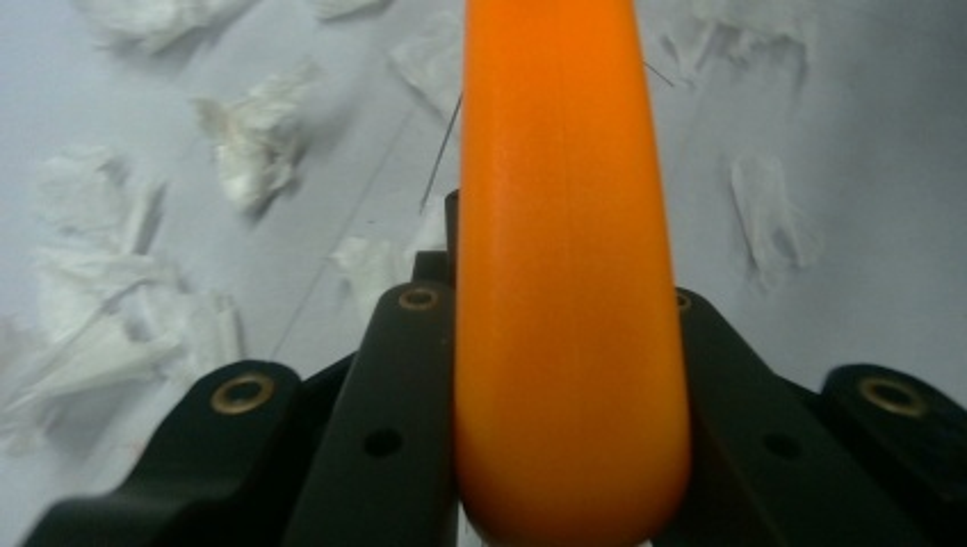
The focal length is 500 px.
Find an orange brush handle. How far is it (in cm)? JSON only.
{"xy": [573, 415], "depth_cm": 5.8}
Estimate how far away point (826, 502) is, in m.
0.048
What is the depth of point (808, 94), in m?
0.170
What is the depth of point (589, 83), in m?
0.069
